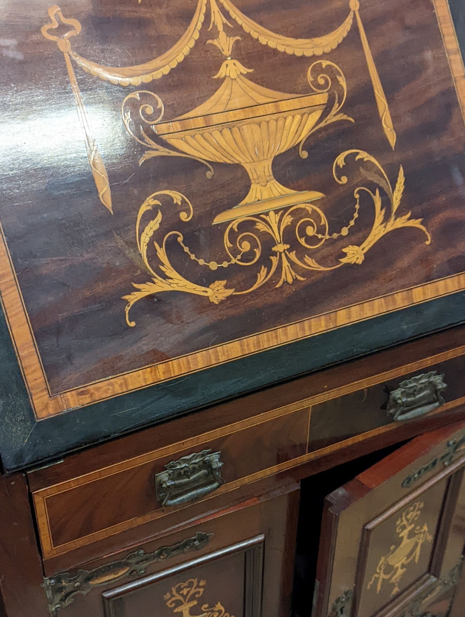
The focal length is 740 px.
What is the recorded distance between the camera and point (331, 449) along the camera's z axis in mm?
1166

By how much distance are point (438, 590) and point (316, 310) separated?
32.0 inches

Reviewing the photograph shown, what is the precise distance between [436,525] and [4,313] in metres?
0.94

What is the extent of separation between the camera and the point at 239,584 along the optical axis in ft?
4.03

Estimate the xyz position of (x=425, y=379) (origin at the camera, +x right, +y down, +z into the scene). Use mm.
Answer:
(306, 115, 1181)

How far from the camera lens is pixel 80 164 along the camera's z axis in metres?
0.95

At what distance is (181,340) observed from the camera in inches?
38.2

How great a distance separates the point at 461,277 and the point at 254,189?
37 cm

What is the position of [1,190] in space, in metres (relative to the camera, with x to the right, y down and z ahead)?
(-0.28, -0.14, 0.90)

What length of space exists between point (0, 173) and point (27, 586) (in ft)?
1.80

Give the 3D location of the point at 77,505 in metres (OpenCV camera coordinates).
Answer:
(-0.20, 0.26, 0.96)

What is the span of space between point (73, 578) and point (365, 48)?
34.8 inches

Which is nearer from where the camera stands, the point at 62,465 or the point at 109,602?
the point at 62,465

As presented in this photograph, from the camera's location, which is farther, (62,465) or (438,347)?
(438,347)

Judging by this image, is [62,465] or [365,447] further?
[365,447]

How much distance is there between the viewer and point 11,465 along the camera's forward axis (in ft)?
2.85

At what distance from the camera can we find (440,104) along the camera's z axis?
117 cm

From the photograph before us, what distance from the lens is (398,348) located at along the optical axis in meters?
1.12

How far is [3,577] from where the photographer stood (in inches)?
37.9

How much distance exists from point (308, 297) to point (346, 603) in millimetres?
564

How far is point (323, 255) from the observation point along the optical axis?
42.4 inches
